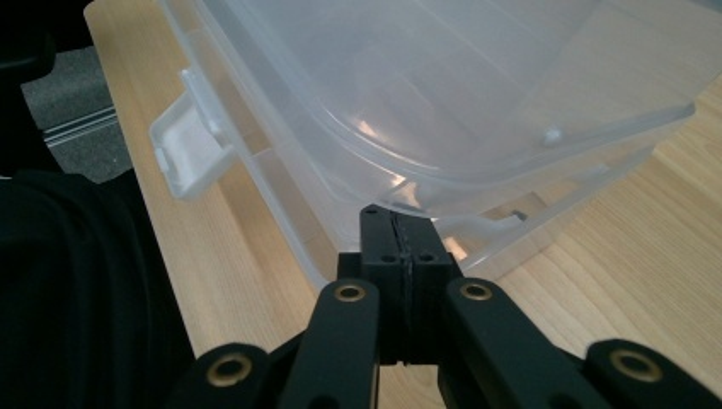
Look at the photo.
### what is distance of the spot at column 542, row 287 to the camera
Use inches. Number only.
9.5

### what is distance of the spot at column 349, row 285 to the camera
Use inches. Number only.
2.9

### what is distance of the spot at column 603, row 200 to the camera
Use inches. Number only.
10.8

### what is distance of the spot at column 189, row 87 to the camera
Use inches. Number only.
8.5

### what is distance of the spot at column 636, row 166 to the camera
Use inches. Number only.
11.2

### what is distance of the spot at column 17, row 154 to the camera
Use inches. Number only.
15.3

